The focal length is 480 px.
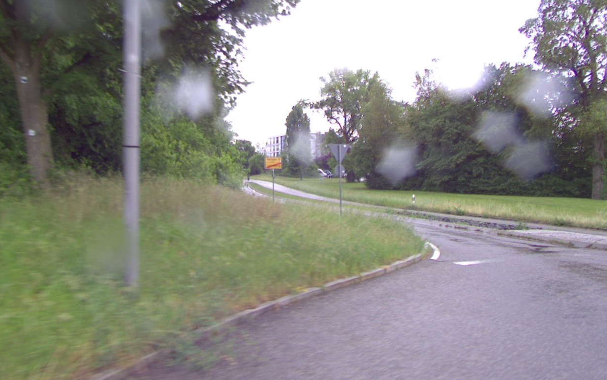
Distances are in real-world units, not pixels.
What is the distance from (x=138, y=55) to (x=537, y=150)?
58.1 metres

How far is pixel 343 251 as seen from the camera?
782 cm

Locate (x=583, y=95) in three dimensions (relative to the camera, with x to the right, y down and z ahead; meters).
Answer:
(27.09, -8.90, 49.87)

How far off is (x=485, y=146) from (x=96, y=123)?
145ft

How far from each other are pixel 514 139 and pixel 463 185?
7.76 meters

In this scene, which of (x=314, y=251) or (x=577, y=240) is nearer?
(x=314, y=251)

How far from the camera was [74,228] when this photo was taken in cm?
602

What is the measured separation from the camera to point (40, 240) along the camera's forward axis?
5.22 m

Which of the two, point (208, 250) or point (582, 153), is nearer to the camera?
point (208, 250)

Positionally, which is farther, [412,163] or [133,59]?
[412,163]

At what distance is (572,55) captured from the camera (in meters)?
44.8

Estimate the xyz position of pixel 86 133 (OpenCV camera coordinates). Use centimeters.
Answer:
(-927, -232, 1983)

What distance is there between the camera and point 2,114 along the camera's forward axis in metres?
14.5

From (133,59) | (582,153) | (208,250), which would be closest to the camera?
(133,59)

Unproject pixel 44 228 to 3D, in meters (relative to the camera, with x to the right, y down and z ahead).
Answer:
(-3.14, 0.45, 5.62)

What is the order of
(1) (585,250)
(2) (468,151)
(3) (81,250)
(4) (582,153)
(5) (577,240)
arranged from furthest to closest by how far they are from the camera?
(2) (468,151), (4) (582,153), (5) (577,240), (1) (585,250), (3) (81,250)

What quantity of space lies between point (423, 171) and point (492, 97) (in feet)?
39.4

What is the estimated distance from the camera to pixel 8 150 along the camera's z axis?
44.6ft

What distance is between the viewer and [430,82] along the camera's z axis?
213 ft

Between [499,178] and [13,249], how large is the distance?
5320cm

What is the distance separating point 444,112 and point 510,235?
42845mm

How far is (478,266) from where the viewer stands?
9.21 m

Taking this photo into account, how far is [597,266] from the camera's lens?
10.2m
